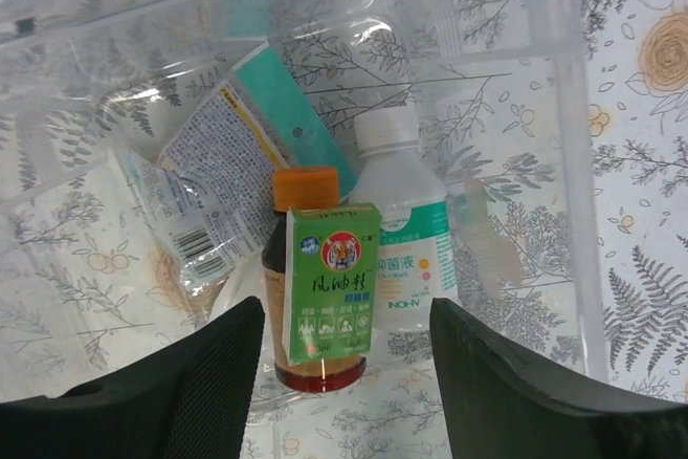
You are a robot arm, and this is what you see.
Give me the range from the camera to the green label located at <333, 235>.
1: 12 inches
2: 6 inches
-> 2
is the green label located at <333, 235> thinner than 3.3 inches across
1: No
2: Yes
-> 2
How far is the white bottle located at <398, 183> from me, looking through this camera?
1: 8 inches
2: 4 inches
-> 1
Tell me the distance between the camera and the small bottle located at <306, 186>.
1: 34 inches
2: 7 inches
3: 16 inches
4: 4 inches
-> 2
